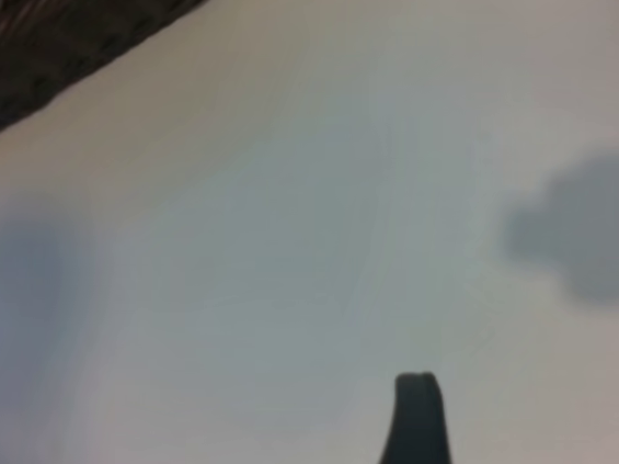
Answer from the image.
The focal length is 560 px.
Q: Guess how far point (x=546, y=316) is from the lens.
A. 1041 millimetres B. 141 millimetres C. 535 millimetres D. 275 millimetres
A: D.
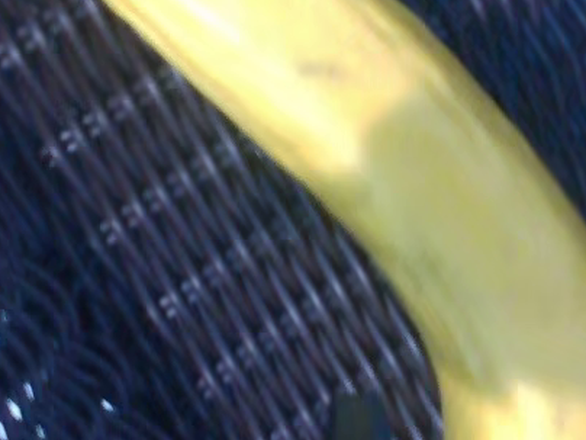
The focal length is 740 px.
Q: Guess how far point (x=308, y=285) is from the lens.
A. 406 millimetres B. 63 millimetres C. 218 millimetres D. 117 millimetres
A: C.
